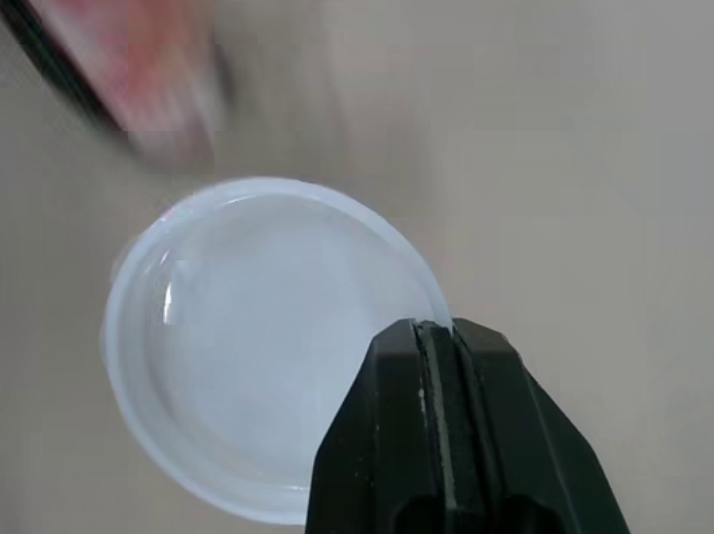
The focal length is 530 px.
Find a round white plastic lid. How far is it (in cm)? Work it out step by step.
Position in the image: (250, 301)
Opposite edges: (159, 465), (352, 200)
Apparent size = sqrt((352 - 159)^2 + (465 - 200)^2) = 328 px
Real size: about 7.0 cm
Distance = focal length * real size / apparent size = 530 * 7.0 / 328 = 11.3 cm
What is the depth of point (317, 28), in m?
0.304
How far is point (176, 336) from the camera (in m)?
0.116
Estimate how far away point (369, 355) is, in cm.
8.0
